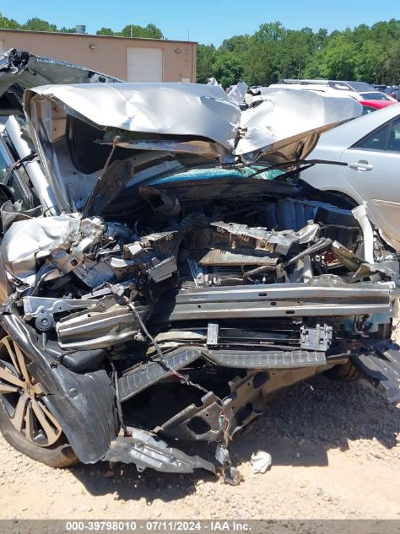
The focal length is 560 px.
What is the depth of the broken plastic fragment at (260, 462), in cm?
298.0
